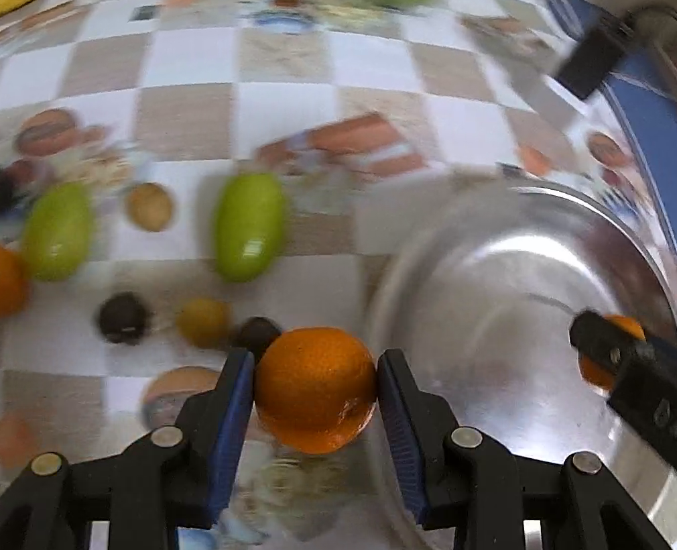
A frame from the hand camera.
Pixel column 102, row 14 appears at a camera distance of 248 millimeters.
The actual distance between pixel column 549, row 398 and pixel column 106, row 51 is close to 376 millimeters.
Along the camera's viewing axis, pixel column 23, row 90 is 213 millimeters out.
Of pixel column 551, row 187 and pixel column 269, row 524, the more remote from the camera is pixel column 551, row 187.
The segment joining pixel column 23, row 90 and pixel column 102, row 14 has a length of 96 millimeters.
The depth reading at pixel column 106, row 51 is 234 millimeters.
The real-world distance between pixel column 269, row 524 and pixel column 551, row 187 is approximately 237 millimeters.
